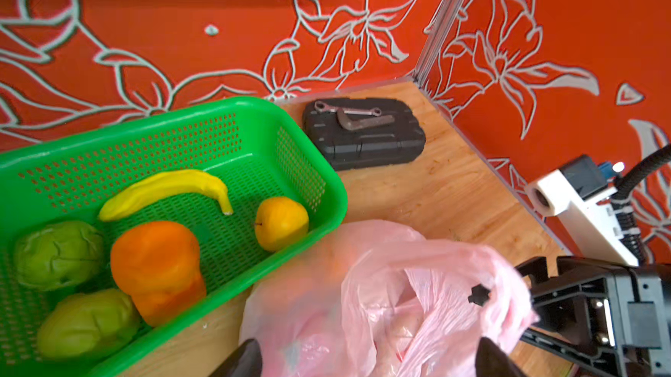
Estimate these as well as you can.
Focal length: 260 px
- If the wrist camera were aimed at the green fruit seen at 92,324, which way should it pan to aim at the yellow round fruit seen at 282,220, right or left?
1) right 2) left
- 1) right
- If the green fruit seen at 92,324 were moved to the other side of the yellow round fruit seen at 282,220, which way would it travel in the picture, left or right?
1) right 2) left
- 1) right
